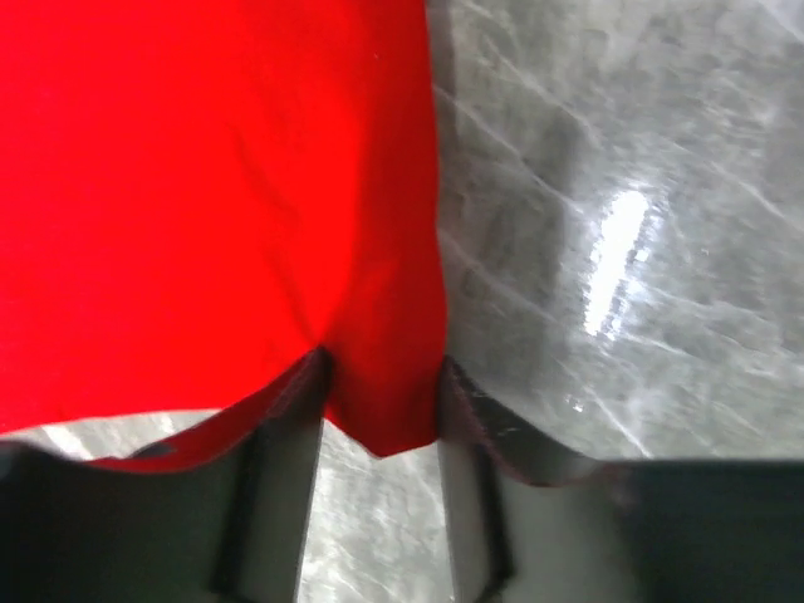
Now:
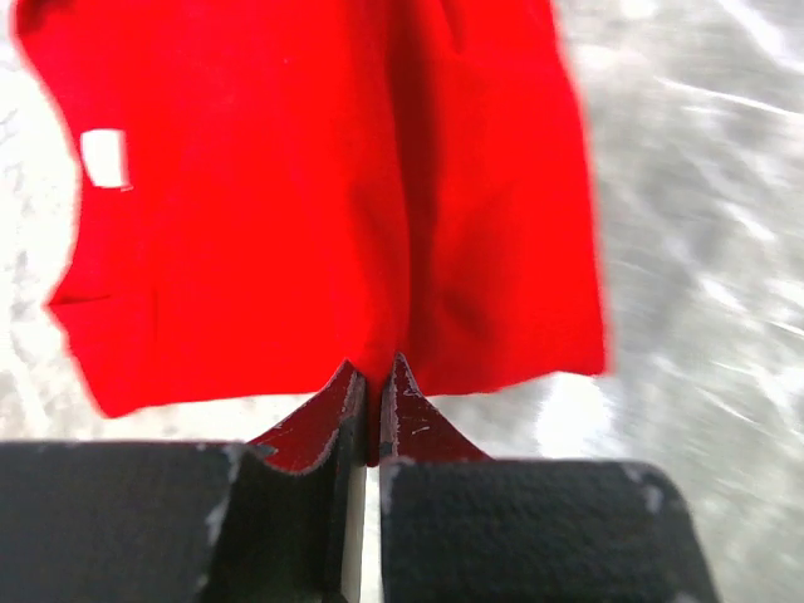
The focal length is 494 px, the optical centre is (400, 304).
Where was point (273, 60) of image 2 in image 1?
out of view
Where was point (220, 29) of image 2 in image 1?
out of view
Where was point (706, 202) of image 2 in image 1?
[486, 171]
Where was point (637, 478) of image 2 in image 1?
on the gripper
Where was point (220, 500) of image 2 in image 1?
on the gripper
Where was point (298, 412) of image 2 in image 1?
on the gripper
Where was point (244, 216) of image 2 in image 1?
out of view
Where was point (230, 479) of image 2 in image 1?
on the gripper
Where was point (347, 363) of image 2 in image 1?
on the gripper
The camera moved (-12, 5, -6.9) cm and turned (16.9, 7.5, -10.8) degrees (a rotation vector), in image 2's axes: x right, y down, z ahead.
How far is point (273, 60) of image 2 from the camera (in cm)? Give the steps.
Match in image 1: out of view, so can't triangulate
Depth by eye: about 22.0 cm
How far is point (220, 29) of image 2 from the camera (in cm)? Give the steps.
Match in image 1: out of view, so can't triangulate
Depth by eye: about 22.5 cm
